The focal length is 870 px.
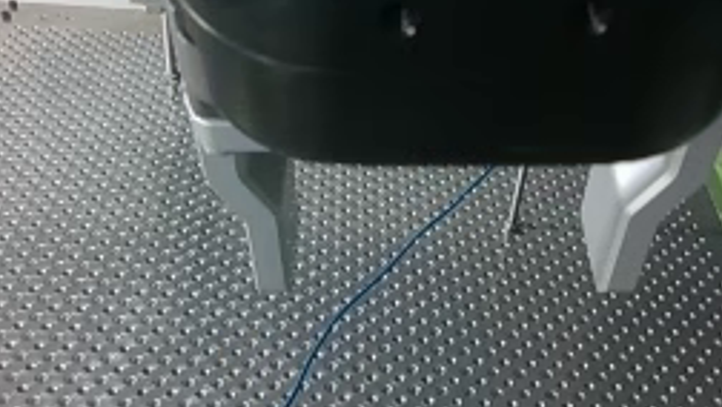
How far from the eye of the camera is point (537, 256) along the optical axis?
2.455 feet

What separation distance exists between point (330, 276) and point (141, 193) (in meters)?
0.199

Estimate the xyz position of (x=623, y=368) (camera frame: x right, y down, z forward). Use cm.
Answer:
(19.7, 12.4, 64.6)

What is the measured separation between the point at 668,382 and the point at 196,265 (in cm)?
37.9

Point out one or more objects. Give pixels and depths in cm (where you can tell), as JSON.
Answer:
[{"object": "thin post", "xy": [520, 187], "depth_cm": 75.1}, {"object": "thin blue cable", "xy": [328, 328]}]

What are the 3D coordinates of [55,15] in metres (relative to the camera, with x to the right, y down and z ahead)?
(-0.362, -0.222, 1.055)

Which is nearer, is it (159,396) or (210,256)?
(159,396)

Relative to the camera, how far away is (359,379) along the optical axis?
24.47 inches

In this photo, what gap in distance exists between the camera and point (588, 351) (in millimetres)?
659

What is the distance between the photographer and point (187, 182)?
80.3cm

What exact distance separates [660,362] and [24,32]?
77.6 centimetres

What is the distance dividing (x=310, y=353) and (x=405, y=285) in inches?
4.29

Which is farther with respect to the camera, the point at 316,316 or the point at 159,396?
the point at 316,316

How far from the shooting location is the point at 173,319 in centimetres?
65.8

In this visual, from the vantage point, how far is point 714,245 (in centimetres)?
77.6

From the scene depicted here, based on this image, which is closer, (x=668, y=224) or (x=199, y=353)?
(x=199, y=353)

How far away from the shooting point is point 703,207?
2.697 ft

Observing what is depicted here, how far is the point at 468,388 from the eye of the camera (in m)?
0.621
